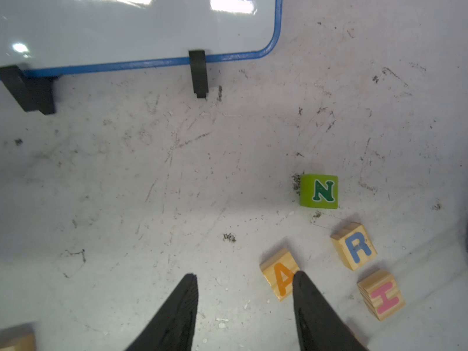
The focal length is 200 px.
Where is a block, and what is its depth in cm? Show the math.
Location: (353, 244)
Edge pixels: (338, 254), (369, 238)
Apparent size = √((369 - 338)² + (254 - 238)²) = 35 px
True size ≈ 3.2 cm
Depth = focal length × true size / apparent size = 200 × 3.2 / 35 = 18.3 cm
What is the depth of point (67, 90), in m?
0.19
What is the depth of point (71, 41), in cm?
15.6
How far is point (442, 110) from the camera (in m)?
0.23
